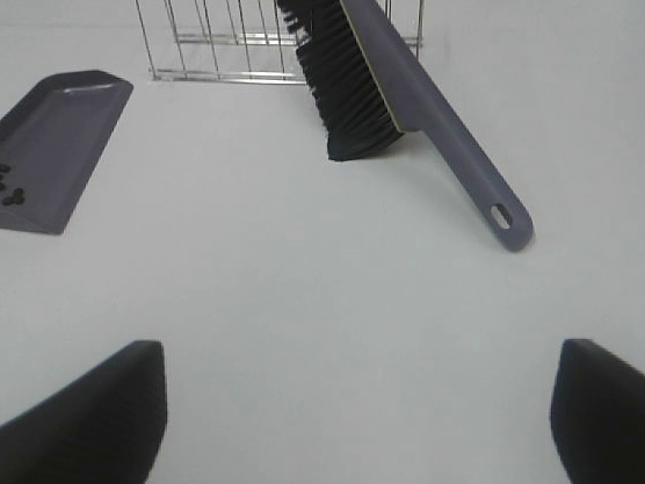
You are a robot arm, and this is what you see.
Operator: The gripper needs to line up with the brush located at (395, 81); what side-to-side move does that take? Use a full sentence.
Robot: In the left-right direction, the brush located at (395, 81) is displaced from the claw by 3.8 cm to the right.
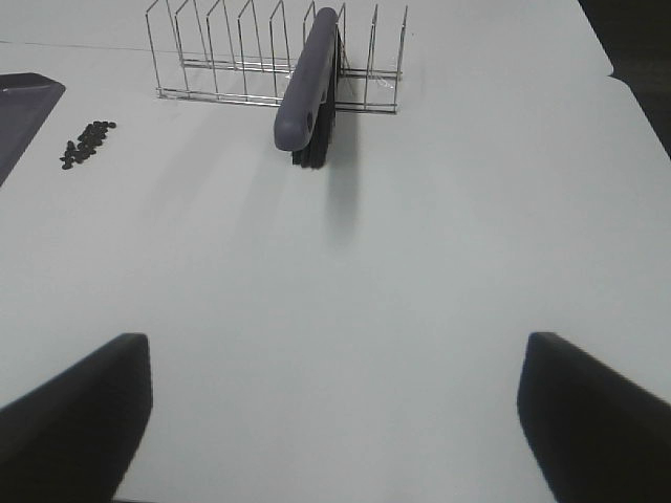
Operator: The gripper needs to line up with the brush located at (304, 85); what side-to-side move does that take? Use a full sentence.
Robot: In the left-right direction, the brush located at (304, 85) is displaced from the claw by 1.9 cm to the left.
